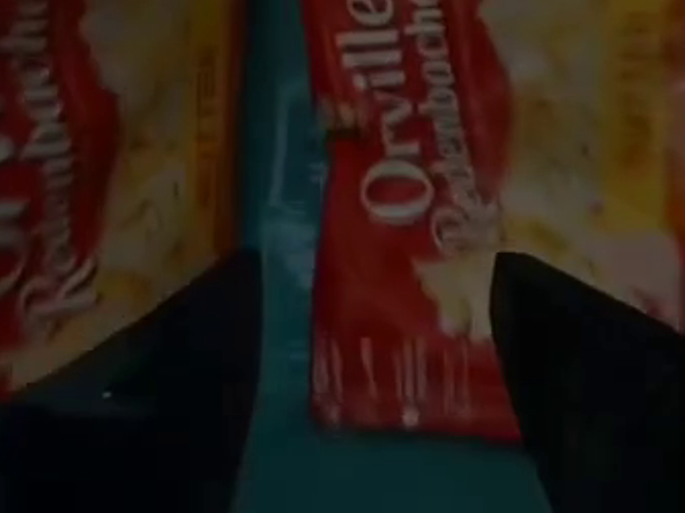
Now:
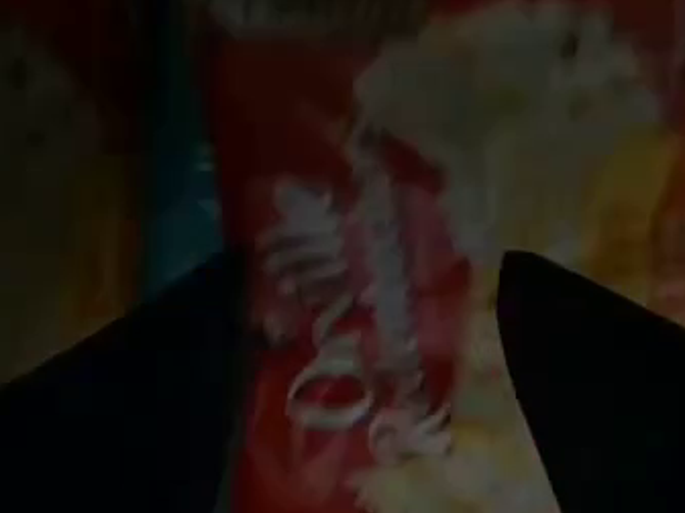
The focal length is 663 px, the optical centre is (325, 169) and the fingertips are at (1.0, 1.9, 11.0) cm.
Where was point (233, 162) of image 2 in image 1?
out of view
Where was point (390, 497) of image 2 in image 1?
[450, 288]
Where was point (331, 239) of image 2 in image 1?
[393, 46]
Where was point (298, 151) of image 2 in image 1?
out of view
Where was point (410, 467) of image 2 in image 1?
[469, 258]
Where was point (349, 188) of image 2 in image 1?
[406, 0]
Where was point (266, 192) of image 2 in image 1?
[340, 3]
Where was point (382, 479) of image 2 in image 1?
[444, 271]
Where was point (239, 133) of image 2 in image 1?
out of view
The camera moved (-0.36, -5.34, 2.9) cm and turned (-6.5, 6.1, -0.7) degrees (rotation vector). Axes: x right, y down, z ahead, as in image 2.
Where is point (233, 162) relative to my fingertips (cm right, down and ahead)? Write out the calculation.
In image 1: out of view, so can't triangulate
Depth by eye ≈ 11.1 cm
Right of the camera = (x - centre x) * depth / focal length = (233 - 325) * 11.1 / 663 = -1.5 cm
Down from the camera = (y - centre y) * depth / focal length = (162 - 169) * 11.1 / 663 = -0.1 cm
From the fingertips = (right, down, depth) - fingertips = (-1.5, -0.1, 11.1) - (1.0, 1.9, 11.0) = (-2.5, -2.0, 0.1) cm
Between the fingers? no
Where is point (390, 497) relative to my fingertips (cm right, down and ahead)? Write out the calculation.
In image 1: (450, 288)
Lens distortion: small
With the camera's turn undone = (450, 288) rotated by (6.5, -6.1, 0.7) degrees = (376, 211)
Parallax in y = 211 - 497 = -286 px
Pixels from centre = 211 - 169 = 42 px
Depth = (focal length * move down - pixels from centre * move ahead) / parallax = (663 * (-5.34) - 42 * 2.9) / (-286) = (-3540.42 - 121.8) / (-286) = -3662.22 / (-286) = 12.8 cm
Right of the camera = (x - centre x) * depth / focal length = (390 - 325) * 12.8 / 663 = 1.3 cm
Down from the camera = (y - centre y) * depth / focal length = (497 - 169) * 12.8 / 663 = 6.3 cm
From the fingertips = (right, down, depth) - fingertips = (1.3, 6.3, 12.8) - (1.0, 1.9, 11.0) = (0.3, 4.4, 1.8) cm
Between the fingers? no
